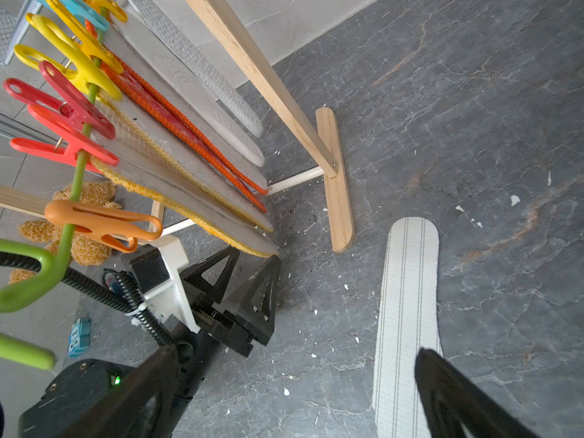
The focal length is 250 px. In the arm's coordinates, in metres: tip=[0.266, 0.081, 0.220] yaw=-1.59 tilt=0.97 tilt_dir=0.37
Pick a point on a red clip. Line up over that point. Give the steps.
Red clip: pixel (48, 117)
Going straight down, the gripper lands at: (394, 342)
Offset right in the image: about -0.132 m
Offset up in the image: about 0.117 m
Image right, in the arm's axes = (cos(yaw), sin(yaw)) = (cos(-1.59), sin(-1.59)) = (-0.019, -1.000)
Image up, in the arm's axes = (-sin(yaw), cos(yaw)) = (1.000, -0.019)
Move = offset right * image right + offset up * image up = -0.132 * (-0.019, -1.000) + 0.117 * (1.000, -0.019) = (0.120, 0.130) m
Target = tip + move = (0.266, 0.081) + (0.120, 0.130) = (0.386, 0.211) m
Length of the move = sqrt(0.120^2 + 0.130^2) = 0.177 m
Already lined up (within 0.02 m)? 0.177 >= 0.02, so no
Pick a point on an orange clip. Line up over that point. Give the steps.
Orange clip: pixel (97, 222)
Going straight down, the gripper lands at: (394, 342)
Offset right in the image: about -0.121 m
Offset up in the image: about 0.065 m
Image right, in the arm's axes = (cos(yaw), sin(yaw)) = (cos(-1.59), sin(-1.59)) = (-0.019, -1.000)
Image up, in the arm's axes = (-sin(yaw), cos(yaw)) = (1.000, -0.019)
Move = offset right * image right + offset up * image up = -0.121 * (-0.019, -1.000) + 0.065 * (1.000, -0.019) = (0.067, 0.120) m
Target = tip + move = (0.266, 0.081) + (0.067, 0.120) = (0.333, 0.201) m
Length of the move = sqrt(0.067^2 + 0.120^2) = 0.137 m
Already lined up (within 0.02 m)? 0.137 >= 0.02, so no
